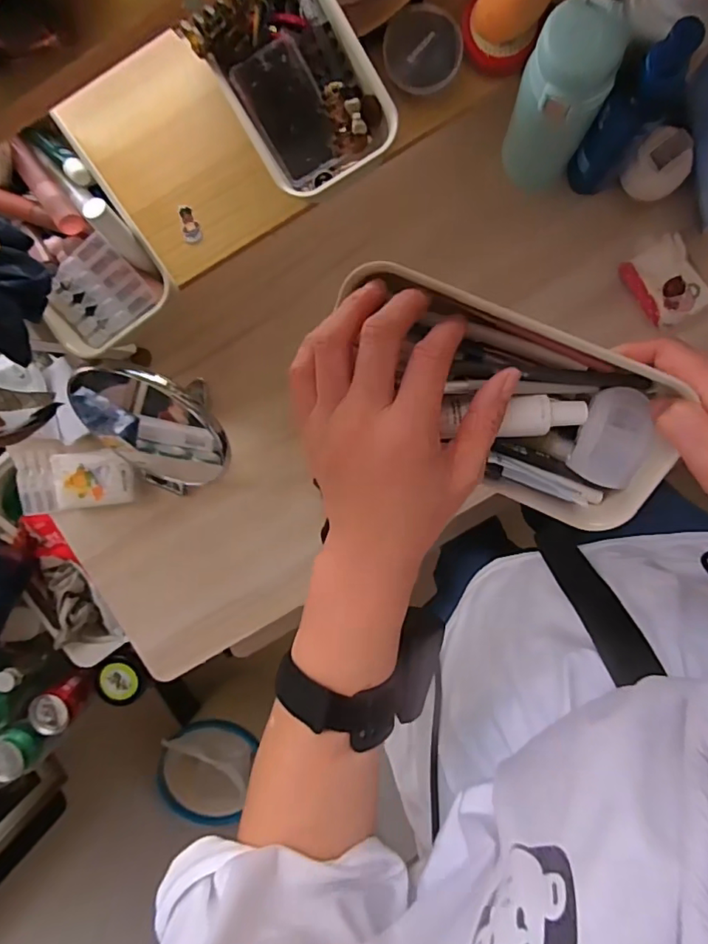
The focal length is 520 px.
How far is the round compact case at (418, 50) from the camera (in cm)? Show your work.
Opposite edges: (422, 4), (422, 96)
Real span ≈ 7.0 cm
Apparent span = 96 − 4 = 92 px
Distance from the camera = focal length × real span / apparent span = 520 × 7.0 / 92 = 39.6 cm
